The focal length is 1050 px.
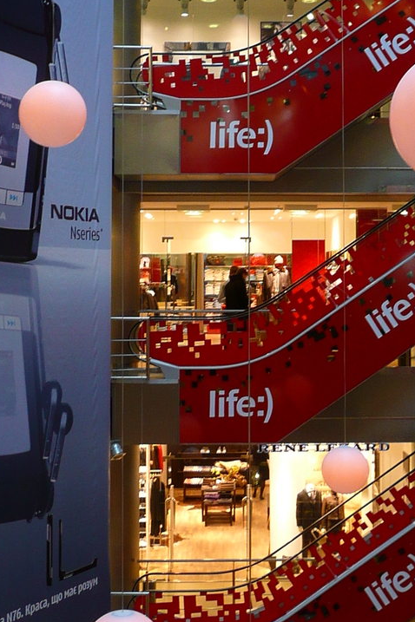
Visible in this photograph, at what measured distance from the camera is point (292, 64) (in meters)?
9.61

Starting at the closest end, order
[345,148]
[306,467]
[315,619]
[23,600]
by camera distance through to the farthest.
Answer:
[23,600], [315,619], [345,148], [306,467]

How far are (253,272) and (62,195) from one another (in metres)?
8.36

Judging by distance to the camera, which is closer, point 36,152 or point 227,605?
point 36,152

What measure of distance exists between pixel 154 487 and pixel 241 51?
6.26 m

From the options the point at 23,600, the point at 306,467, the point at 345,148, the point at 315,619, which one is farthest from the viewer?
the point at 306,467

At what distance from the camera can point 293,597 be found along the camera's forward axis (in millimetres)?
8817

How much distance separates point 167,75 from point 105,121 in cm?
206

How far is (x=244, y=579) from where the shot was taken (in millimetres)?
12621

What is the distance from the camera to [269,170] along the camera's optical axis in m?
9.57

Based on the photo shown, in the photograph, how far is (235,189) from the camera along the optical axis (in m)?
12.7

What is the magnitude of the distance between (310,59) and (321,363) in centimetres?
280

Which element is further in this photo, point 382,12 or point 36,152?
point 382,12

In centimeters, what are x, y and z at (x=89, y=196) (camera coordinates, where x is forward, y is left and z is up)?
(788, 88, 86)

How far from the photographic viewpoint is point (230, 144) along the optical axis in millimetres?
9807

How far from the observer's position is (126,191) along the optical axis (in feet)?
39.7

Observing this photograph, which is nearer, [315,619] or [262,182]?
[315,619]

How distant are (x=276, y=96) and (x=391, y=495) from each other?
3.72 metres

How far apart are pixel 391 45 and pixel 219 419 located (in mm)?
3731

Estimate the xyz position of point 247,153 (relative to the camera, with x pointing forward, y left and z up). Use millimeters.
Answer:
(9858, -375, 1498)

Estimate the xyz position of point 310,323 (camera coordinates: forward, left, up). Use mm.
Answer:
(9135, -899, -103)

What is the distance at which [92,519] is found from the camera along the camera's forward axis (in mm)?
7816

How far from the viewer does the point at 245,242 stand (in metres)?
15.7
